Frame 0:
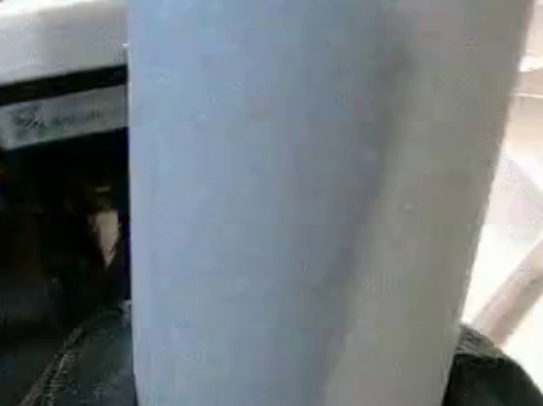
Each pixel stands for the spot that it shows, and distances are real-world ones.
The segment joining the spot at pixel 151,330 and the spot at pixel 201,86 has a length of 2.5 centimeters.
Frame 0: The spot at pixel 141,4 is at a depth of 5.4 centimeters.
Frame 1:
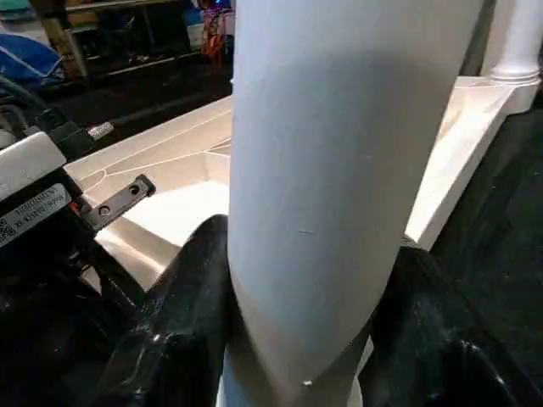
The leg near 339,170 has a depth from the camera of 5.0 centimeters.
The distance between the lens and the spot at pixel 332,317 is 6.6 centimeters.
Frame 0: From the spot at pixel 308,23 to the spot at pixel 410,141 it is 1.2 centimeters.
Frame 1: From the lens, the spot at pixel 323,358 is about 7.2 centimeters away.
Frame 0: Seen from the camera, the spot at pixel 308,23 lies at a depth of 4.7 centimeters.
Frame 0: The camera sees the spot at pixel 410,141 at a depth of 5.2 centimeters.
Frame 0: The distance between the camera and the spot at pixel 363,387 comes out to 5.9 centimeters.
